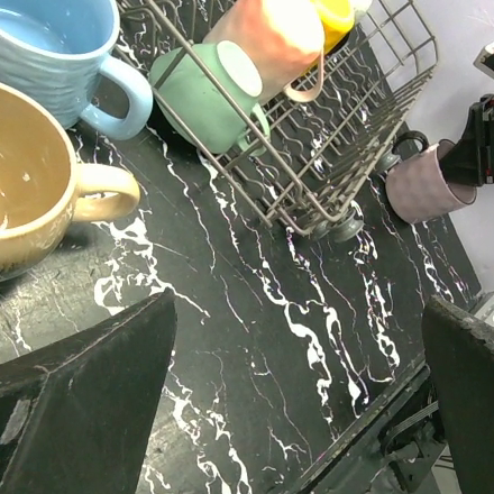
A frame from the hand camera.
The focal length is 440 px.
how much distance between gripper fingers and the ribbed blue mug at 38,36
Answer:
About 300 mm straight-line.
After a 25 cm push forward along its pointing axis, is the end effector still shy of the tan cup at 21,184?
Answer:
No
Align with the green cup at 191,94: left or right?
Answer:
Confirmed: left.
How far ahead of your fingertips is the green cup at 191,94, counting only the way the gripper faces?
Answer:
233 mm.
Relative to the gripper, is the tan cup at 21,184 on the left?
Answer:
Yes
